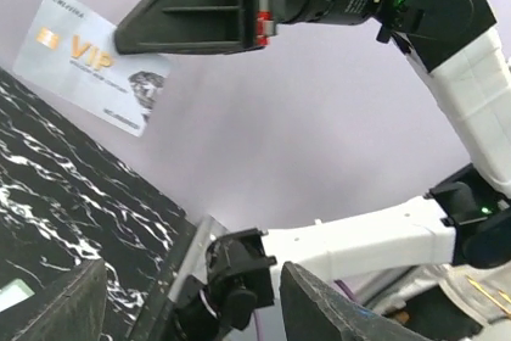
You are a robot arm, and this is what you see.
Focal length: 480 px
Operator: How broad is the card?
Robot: 5.2 cm
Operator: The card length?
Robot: 8.3 cm
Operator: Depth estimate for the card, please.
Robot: 28.5 cm
